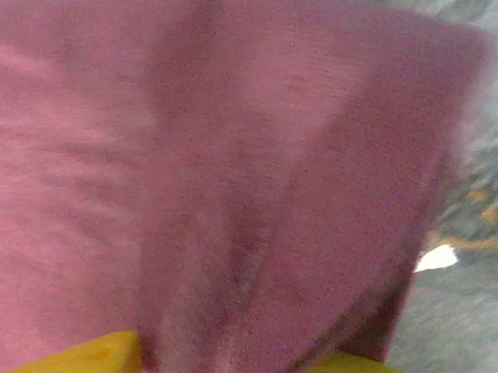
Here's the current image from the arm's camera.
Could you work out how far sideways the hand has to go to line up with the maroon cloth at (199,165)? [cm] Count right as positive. +0.1
